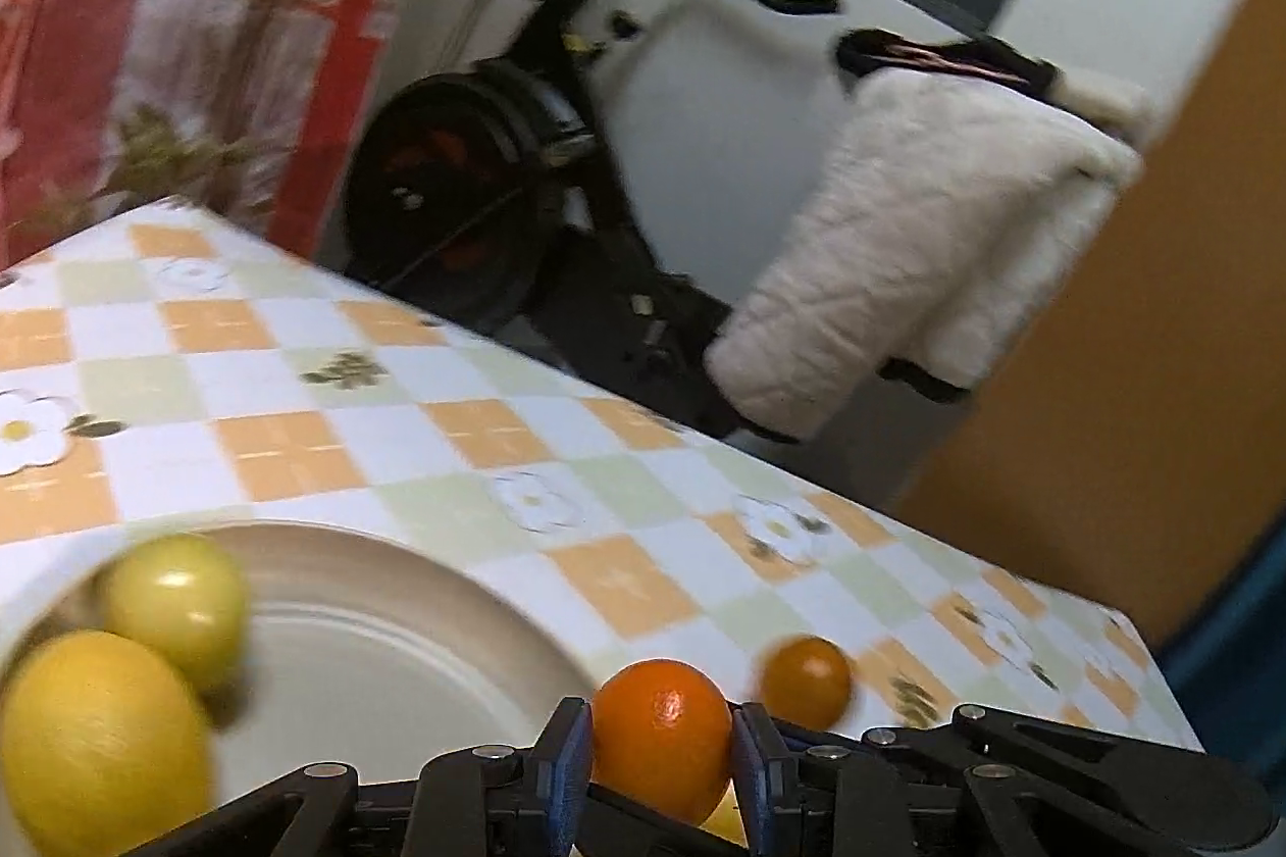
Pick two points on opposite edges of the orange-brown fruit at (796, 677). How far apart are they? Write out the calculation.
True size ~ 4.0 cm
Endpoints: (760, 666), (853, 696)
Size in pixels = sqrt((853 - 760)**2 + (696 - 666)**2) = 98 px
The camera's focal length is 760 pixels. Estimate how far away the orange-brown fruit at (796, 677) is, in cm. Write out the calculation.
Distance = focal length * true size / size in pixels = 760 * 4.0 / 98 = 31.0 cm
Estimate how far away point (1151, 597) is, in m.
0.64
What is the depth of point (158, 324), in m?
0.31
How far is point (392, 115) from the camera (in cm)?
111.9
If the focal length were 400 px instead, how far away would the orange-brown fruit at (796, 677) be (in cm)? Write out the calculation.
Distance = focal length * true size / size in pixels = 400 * 4.0 / 98 = 16.3 cm
